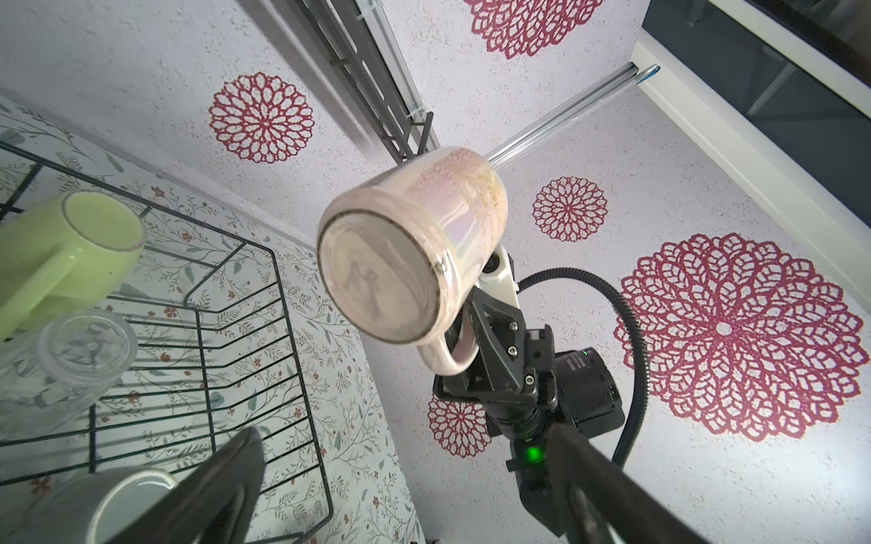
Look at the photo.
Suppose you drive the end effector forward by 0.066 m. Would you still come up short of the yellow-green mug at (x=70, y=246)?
Yep.

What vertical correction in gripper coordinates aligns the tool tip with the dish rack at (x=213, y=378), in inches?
down by 8.3

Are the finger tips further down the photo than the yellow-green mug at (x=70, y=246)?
Yep.

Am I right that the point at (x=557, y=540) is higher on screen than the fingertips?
Nope.

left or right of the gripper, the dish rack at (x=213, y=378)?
left

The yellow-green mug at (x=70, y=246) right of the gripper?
Nope.

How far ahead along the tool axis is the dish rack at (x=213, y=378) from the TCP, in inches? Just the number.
9.2

